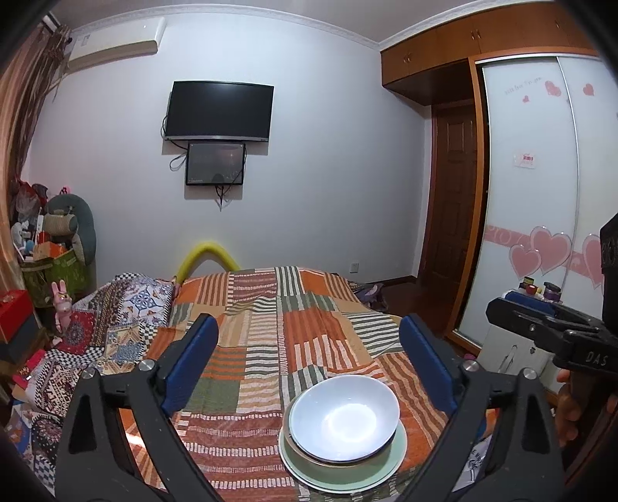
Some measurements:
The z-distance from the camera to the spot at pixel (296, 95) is 61.3 in.
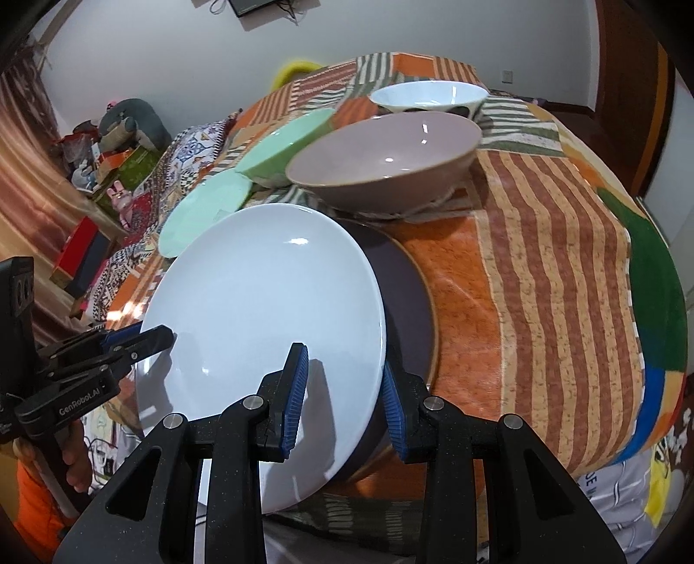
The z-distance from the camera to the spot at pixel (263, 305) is 6.5 in.
